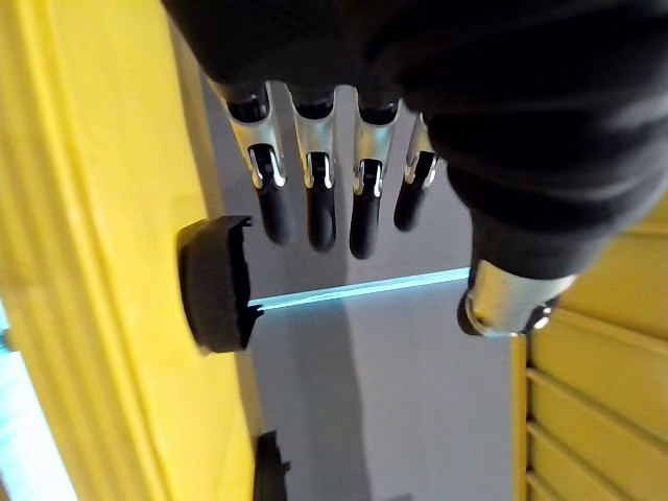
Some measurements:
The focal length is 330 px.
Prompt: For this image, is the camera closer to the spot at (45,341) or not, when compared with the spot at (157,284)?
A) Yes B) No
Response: A)

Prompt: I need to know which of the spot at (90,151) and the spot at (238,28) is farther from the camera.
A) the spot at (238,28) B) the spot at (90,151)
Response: B)

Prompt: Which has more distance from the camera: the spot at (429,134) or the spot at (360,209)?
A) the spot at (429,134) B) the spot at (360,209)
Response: B)

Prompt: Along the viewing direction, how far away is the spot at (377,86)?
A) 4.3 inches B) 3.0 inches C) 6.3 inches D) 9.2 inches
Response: B)

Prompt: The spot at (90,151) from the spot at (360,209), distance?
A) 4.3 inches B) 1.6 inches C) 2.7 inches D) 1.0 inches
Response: A)

